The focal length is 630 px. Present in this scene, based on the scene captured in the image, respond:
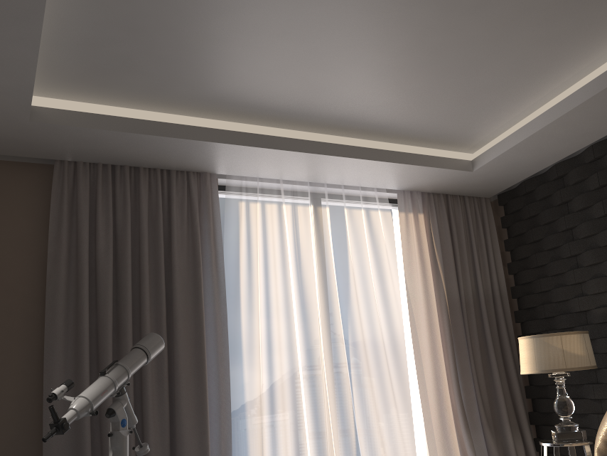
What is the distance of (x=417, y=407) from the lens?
459cm

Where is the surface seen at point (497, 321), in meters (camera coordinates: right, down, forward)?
(1.61, 0.77, 5.05)

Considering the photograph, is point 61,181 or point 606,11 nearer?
point 606,11

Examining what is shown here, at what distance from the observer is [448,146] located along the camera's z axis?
456 cm

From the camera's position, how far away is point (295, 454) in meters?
4.13

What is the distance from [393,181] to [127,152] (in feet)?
6.34

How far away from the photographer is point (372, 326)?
4.59 metres

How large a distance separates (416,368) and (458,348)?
412 mm

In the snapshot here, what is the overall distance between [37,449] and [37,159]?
1.68 metres

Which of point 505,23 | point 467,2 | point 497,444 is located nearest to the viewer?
point 467,2

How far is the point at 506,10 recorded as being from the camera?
2.83 metres

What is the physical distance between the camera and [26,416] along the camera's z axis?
3612 millimetres

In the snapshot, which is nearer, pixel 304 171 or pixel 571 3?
pixel 571 3

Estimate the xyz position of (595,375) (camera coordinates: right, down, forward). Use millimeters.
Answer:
(2010, 1018, 4159)

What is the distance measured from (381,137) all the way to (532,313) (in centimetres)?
189

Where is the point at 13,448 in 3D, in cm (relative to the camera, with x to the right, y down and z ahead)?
(-156, 119, 355)

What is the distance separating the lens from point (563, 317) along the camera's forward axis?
441cm

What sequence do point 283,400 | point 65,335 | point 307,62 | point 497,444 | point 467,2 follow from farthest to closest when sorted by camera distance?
point 497,444, point 283,400, point 65,335, point 307,62, point 467,2

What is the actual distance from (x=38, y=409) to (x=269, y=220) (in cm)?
180

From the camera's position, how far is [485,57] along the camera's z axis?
10.7 ft

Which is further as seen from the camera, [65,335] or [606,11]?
[65,335]

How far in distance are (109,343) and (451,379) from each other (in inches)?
96.6

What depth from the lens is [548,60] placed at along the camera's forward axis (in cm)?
332
